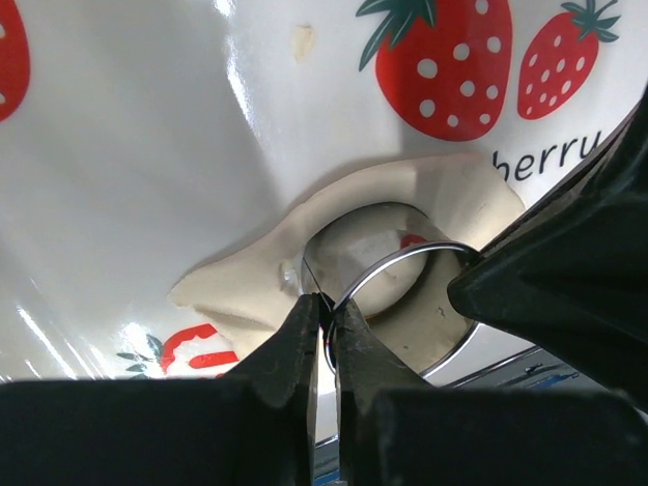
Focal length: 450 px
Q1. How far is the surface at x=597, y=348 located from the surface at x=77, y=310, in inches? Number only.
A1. 5.9

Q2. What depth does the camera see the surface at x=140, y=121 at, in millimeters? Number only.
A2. 115

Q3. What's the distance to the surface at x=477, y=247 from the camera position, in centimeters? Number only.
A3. 17.6

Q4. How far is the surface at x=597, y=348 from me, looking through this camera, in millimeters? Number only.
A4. 115

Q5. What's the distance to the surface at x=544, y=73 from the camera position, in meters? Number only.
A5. 0.151

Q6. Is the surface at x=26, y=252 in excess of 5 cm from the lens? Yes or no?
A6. Yes.

